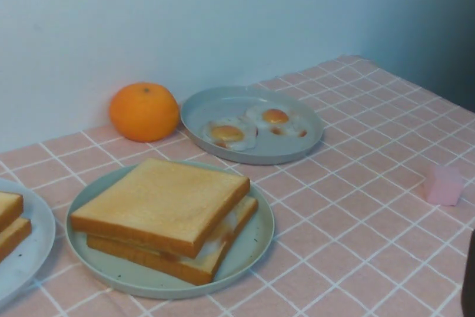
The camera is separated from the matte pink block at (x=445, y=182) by 66.7 centimetres.
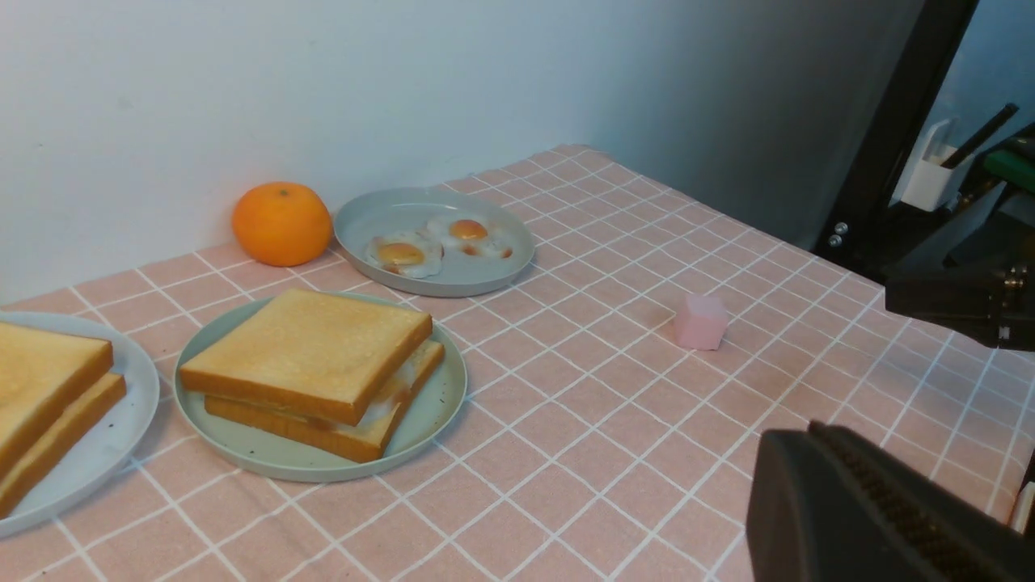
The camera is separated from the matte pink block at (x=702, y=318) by 66.2 centimetres.
